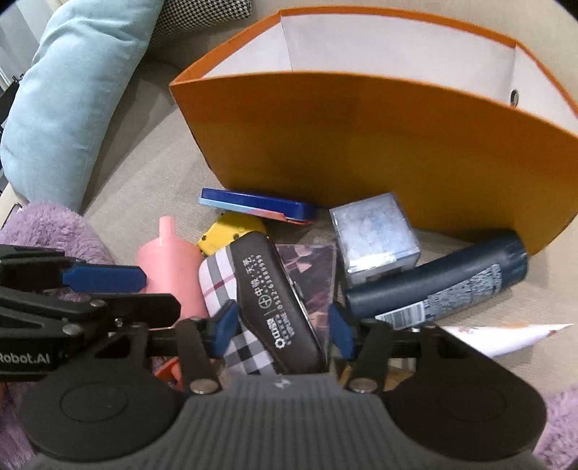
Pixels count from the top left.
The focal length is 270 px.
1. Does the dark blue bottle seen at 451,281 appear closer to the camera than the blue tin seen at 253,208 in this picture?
yep
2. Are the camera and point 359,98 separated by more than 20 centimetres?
nope
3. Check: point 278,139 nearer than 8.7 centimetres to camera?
nope
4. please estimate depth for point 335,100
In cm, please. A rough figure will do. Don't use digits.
fourteen centimetres
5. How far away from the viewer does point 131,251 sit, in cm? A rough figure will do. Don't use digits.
twenty-nine centimetres
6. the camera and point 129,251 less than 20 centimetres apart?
nope
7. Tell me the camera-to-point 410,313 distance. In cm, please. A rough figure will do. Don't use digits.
seventeen centimetres
